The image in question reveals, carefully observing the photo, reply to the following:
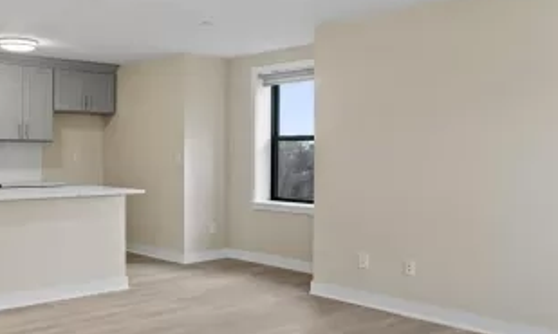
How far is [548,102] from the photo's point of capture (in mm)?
4006

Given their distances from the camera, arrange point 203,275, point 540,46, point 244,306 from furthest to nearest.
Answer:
1. point 203,275
2. point 244,306
3. point 540,46

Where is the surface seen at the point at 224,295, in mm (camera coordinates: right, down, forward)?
(-467, 1091, 5419)

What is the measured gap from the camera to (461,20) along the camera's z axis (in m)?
4.44

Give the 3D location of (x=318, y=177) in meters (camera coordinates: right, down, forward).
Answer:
(0.33, 0.09, 5.43)

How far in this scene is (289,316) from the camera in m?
4.72

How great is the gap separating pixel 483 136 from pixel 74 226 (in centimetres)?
333

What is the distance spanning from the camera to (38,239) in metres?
5.08

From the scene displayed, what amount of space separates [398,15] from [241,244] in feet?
11.2

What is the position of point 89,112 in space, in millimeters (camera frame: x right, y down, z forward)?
(-2338, -667, 7757)

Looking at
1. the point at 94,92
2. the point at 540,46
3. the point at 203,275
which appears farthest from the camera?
the point at 94,92

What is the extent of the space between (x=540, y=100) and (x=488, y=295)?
133 centimetres

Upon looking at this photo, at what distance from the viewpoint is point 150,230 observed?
742cm

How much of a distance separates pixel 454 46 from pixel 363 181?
127cm

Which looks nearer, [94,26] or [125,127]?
[94,26]

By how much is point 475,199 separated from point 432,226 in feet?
1.33

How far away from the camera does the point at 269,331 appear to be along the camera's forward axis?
4.34 m

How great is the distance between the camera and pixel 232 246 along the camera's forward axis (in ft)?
24.1

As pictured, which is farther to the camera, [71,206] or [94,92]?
[94,92]

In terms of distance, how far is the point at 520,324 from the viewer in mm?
4162

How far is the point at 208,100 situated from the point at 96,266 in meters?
2.46

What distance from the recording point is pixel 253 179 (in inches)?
277

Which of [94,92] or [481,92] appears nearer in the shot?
[481,92]
